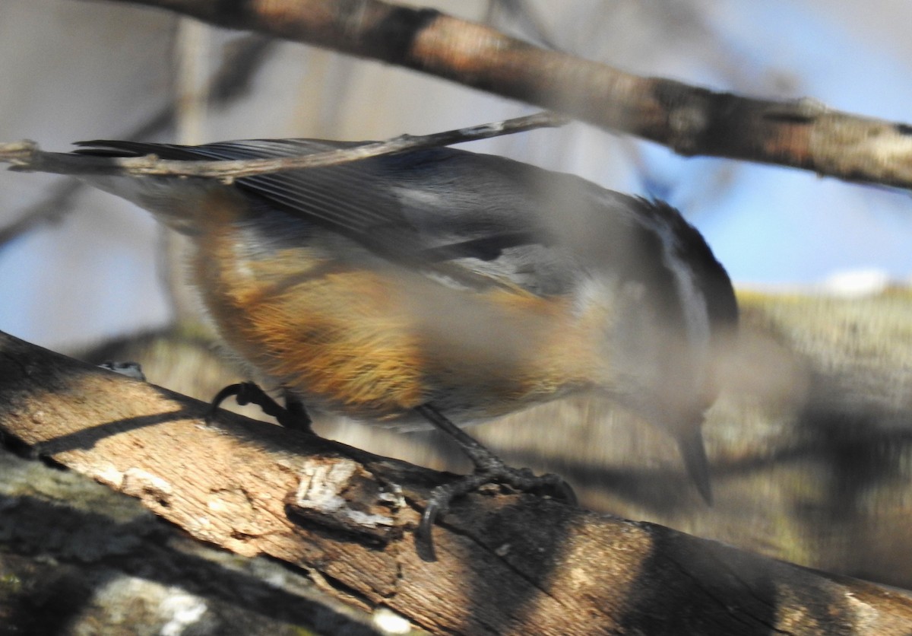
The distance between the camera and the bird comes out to 0.206 m.
